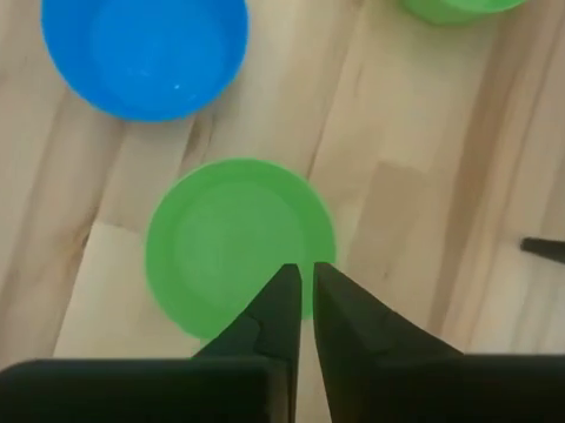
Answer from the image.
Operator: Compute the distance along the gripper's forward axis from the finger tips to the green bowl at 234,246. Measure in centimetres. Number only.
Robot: 15.5
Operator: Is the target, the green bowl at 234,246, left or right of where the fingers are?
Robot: left
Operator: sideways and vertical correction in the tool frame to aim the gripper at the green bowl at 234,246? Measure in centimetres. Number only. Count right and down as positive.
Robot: -3.8, 6.3
